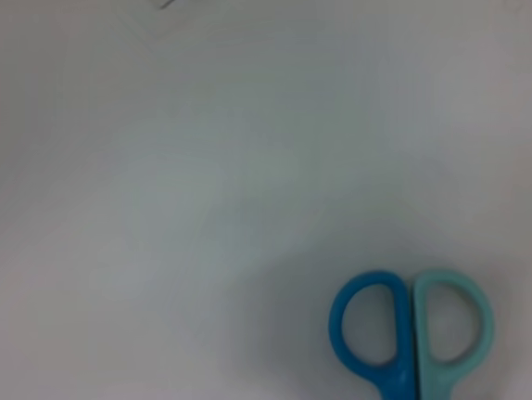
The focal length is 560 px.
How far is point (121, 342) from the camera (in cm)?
18.5
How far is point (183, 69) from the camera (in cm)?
19.6
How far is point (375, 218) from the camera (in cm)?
19.0
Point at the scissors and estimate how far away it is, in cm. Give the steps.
Pixel: (414, 376)
Edges: (329, 335), (492, 335)
Apparent size = 492 − 329 = 163 px
Actual size ≈ 5.3 cm
Distance = focal length × actual size ÷ apparent size = 560 × 5.3 ÷ 163 = 18.2 cm
